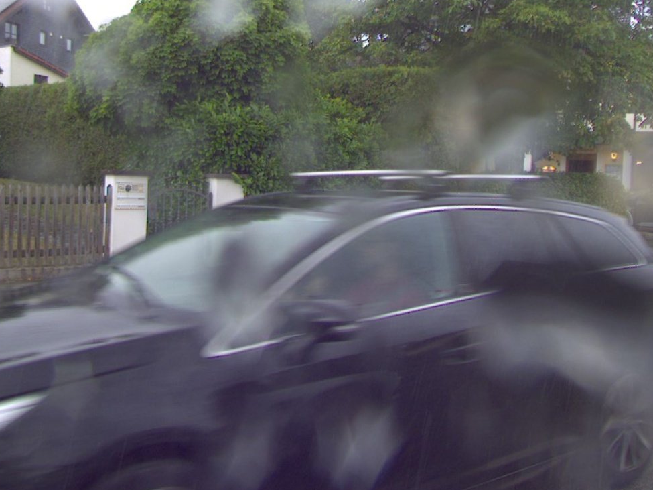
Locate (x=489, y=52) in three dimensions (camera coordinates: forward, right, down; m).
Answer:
(14.60, 3.54, -4.04)

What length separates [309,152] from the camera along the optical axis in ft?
34.1

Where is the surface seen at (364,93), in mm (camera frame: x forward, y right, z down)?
(12291, 684, -2718)

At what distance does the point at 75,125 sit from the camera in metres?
18.6

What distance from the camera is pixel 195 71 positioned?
9.28m

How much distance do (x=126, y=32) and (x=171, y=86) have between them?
957mm

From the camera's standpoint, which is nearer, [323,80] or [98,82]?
[98,82]

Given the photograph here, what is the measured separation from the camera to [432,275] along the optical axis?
371 cm

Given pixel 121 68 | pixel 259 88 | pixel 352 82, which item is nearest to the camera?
pixel 121 68

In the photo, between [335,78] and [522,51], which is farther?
[522,51]

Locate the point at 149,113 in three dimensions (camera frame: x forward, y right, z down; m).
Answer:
(9.37, -2.61, -1.85)

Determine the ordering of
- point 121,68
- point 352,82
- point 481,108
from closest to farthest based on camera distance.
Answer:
point 121,68, point 352,82, point 481,108

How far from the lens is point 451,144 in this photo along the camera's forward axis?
12.7 metres

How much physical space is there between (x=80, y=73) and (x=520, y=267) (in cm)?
828

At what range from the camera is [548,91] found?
15.5 meters

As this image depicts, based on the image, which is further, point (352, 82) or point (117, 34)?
point (352, 82)

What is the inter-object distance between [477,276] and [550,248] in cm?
73

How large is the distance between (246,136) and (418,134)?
3.89 m

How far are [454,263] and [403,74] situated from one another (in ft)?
28.6

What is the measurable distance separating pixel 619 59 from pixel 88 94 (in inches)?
463

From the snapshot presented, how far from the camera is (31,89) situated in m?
19.6

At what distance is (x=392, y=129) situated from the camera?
39.8 feet

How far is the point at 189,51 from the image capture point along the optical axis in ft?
29.6
